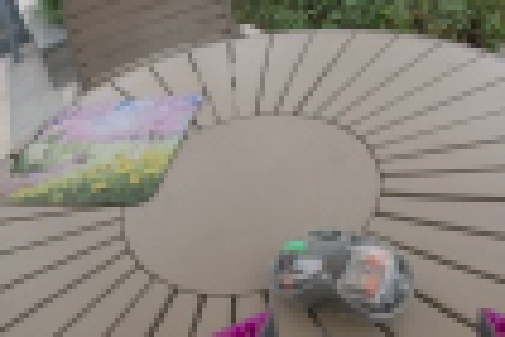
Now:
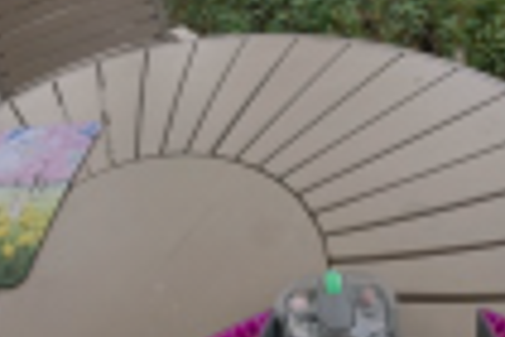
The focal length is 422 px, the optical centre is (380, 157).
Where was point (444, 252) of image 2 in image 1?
[461, 173]
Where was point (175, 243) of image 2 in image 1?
[274, 167]
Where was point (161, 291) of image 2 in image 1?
[264, 195]
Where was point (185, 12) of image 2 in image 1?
[242, 11]
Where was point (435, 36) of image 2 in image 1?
[479, 31]
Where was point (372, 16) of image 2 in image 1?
[421, 14]
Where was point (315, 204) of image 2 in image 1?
[372, 143]
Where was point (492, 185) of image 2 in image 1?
[501, 134]
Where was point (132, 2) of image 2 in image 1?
[202, 2]
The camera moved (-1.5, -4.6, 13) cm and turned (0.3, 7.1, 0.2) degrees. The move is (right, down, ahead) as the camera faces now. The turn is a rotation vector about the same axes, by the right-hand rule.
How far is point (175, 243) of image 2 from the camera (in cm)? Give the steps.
Match in image 1: (274, 167)
Lens distortion: too large to triangulate
Depth by eye ~ 25.6 cm
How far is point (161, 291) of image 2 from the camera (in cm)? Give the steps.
Match in image 1: (264, 195)
Lens distortion: too large to triangulate
Depth by eye ~ 22.4 cm
